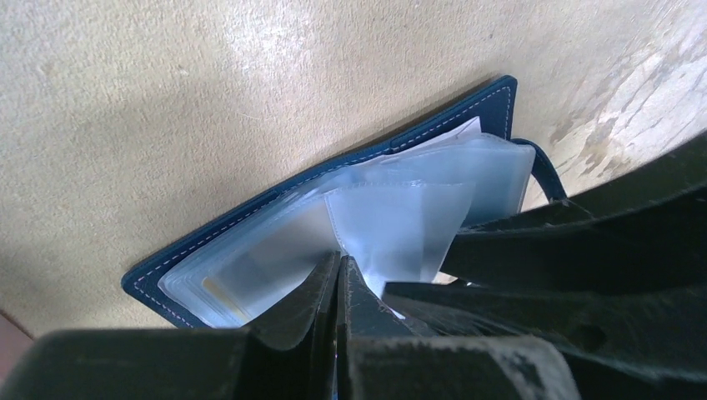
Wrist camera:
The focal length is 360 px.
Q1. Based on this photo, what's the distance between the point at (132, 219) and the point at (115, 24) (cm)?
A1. 5.5 centimeters or so.

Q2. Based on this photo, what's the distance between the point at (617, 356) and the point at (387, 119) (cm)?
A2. 9.6 centimeters or so.

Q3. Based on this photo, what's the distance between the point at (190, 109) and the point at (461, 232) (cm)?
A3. 11.2 centimeters or so.

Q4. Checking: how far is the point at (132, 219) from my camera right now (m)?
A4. 0.106 meters, roughly.

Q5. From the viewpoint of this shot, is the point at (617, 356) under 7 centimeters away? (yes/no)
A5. No.

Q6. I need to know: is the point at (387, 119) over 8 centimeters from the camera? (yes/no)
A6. Yes.

